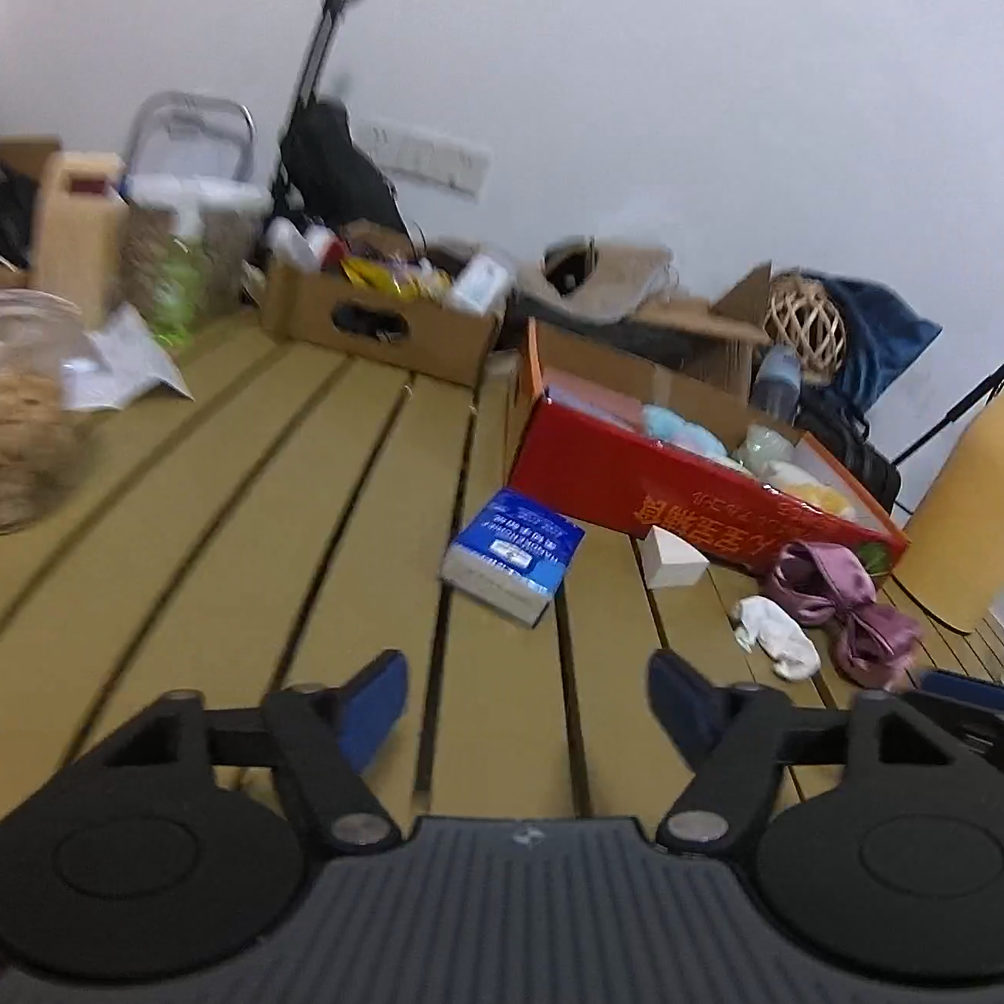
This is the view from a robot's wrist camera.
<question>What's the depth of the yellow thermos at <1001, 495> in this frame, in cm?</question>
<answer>~42.2 centimetres</answer>
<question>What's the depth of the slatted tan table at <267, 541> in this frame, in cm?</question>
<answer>~25.6 centimetres</answer>
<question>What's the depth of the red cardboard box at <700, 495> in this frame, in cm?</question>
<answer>~36.5 centimetres</answer>
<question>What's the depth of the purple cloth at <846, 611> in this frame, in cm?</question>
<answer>~34.2 centimetres</answer>
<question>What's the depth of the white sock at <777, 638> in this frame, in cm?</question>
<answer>~33.0 centimetres</answer>
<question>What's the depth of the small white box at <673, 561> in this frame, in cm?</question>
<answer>~34.0 centimetres</answer>
